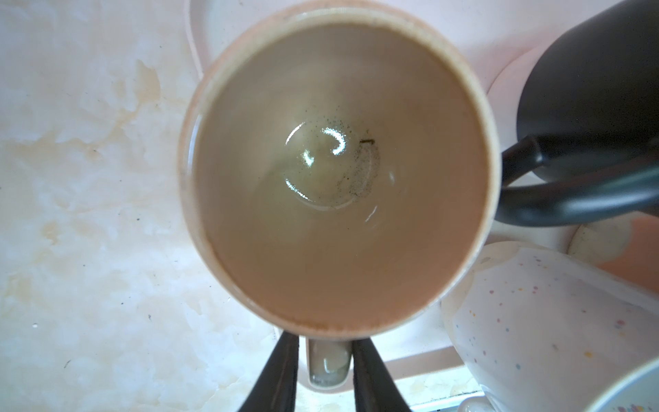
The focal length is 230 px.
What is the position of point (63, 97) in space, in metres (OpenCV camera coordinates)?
(-0.152, -0.057, 0.134)

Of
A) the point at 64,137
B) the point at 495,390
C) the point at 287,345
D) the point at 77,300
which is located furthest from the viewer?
the point at 77,300

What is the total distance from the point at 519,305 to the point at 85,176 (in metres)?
0.254

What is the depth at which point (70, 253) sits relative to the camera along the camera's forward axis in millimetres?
156

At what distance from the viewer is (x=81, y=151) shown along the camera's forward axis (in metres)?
0.141

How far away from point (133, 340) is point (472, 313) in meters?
0.234

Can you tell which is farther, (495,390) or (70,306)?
(70,306)

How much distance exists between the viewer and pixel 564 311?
0.321 feet

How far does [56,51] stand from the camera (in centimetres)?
12.8

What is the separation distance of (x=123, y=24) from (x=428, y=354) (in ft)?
0.945

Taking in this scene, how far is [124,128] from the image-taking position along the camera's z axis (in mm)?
139

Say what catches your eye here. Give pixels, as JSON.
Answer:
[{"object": "cream cup", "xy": [335, 171]}]

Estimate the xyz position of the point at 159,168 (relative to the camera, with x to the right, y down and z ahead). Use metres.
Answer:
(-0.104, -0.020, 0.145)

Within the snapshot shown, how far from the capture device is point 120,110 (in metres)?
0.137

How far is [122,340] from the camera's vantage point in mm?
173

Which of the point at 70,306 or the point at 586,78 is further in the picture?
the point at 70,306

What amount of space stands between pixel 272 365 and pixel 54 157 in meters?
0.180

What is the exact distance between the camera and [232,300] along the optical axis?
170mm
